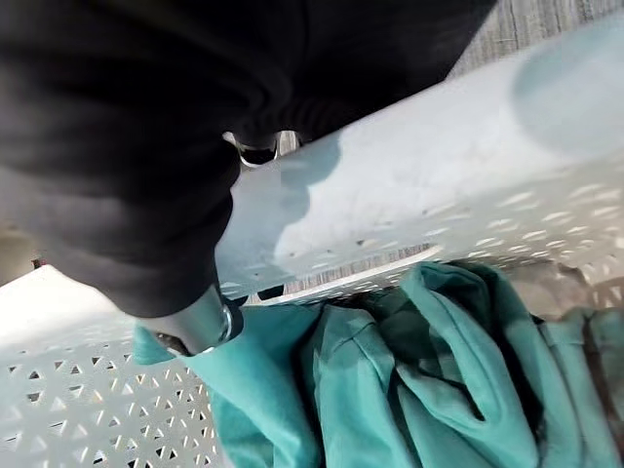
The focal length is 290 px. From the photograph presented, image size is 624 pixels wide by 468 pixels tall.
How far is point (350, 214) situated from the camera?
7.3cm

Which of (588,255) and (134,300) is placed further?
(588,255)

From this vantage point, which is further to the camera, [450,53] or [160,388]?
[160,388]

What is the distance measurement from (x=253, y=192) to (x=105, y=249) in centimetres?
3.5

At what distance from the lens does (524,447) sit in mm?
111

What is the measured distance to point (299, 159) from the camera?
0.230ft

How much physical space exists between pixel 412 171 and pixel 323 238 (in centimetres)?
2.7

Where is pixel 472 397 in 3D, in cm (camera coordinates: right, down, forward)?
(6.8, 6.1, 11.9)

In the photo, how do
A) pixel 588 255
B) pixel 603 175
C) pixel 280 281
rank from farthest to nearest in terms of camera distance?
pixel 588 255, pixel 280 281, pixel 603 175

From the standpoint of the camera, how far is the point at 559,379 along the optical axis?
0.393ft

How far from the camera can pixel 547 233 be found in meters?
0.112

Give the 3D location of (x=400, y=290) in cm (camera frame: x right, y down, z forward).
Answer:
(5.7, 2.6, 17.5)

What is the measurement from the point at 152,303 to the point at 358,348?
10.0 centimetres

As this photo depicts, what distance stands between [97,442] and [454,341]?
20.7 centimetres

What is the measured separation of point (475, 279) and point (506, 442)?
0.067 metres

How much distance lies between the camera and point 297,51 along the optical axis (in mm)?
46

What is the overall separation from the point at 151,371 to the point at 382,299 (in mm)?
166

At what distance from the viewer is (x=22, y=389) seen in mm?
151

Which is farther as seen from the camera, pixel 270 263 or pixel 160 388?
pixel 160 388

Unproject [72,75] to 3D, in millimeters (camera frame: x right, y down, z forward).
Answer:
(-25, -19, 32)

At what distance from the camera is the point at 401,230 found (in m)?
0.078

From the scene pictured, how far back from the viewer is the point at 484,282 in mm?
146

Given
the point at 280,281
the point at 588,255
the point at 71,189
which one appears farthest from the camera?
the point at 588,255
